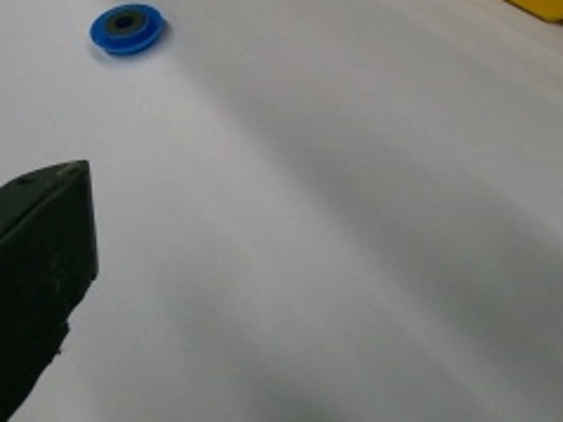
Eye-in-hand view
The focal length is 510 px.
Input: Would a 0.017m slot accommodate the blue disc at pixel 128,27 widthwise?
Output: No
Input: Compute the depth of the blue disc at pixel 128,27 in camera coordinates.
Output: 0.216m
